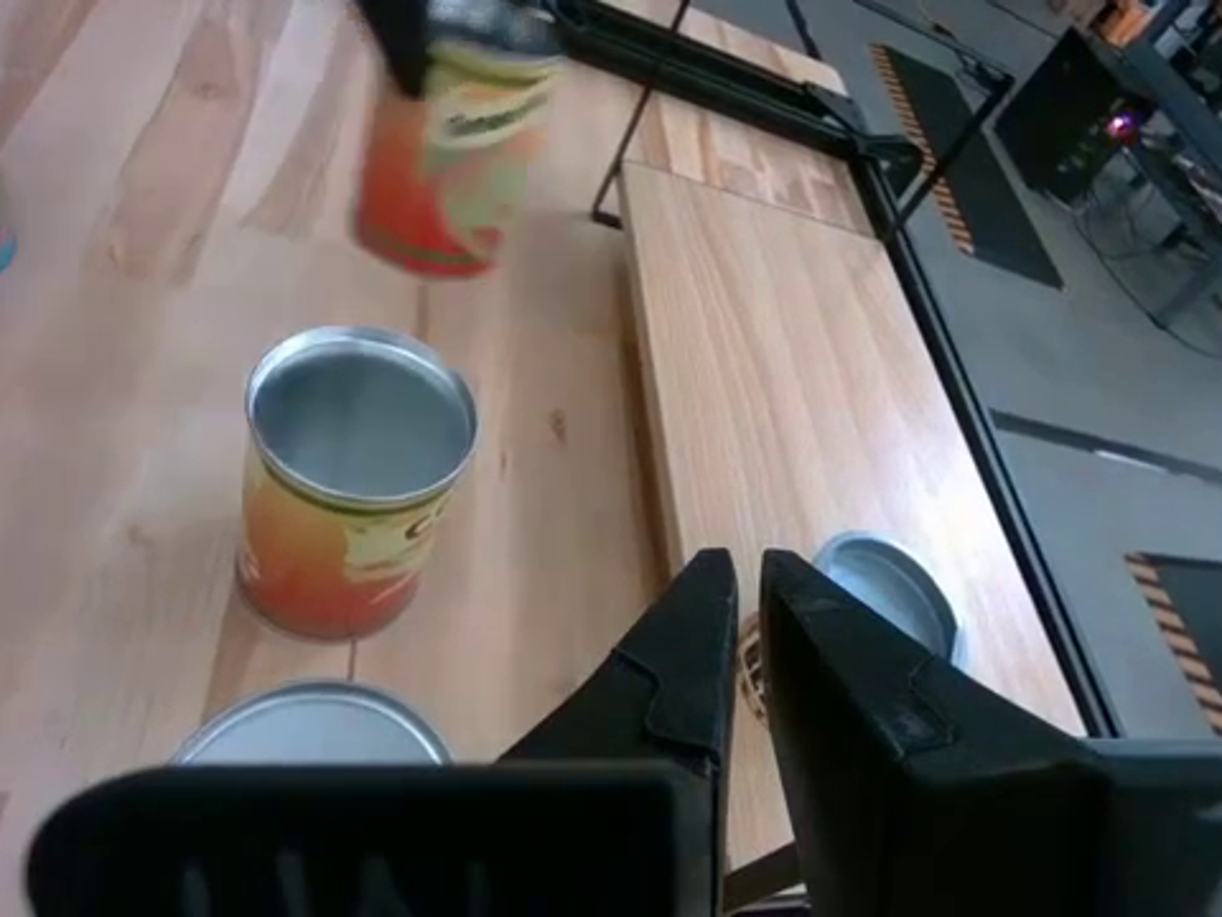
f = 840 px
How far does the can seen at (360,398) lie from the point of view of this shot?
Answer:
Depth: 26.2cm.
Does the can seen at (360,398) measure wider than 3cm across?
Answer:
Yep.
